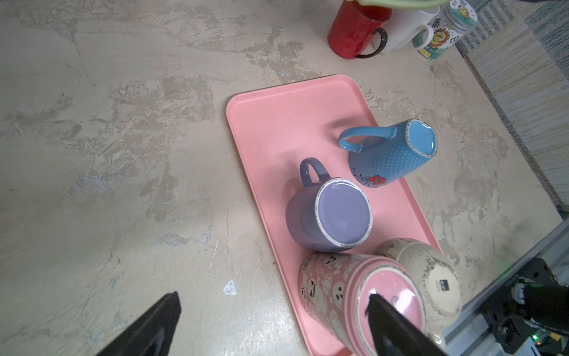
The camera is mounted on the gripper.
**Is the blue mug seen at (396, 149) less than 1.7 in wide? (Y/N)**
N.

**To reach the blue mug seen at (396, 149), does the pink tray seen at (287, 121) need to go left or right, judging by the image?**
Right.

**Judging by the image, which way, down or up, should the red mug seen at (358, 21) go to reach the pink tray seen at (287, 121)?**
Down.

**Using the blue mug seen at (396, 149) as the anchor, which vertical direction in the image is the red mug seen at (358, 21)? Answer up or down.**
Up.

